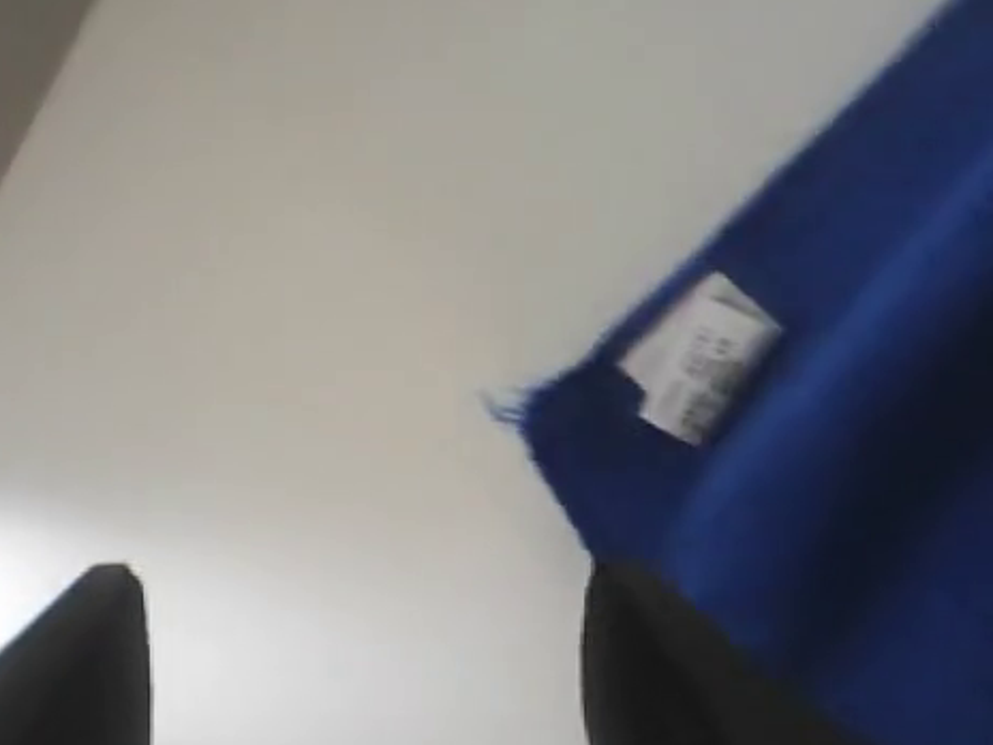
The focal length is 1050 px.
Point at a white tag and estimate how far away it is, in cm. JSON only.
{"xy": [700, 386], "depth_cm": 19.5}
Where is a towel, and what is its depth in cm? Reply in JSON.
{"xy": [867, 472], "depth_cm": 16.9}
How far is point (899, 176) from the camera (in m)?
0.180
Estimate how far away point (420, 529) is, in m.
0.234
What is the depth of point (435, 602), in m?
0.226
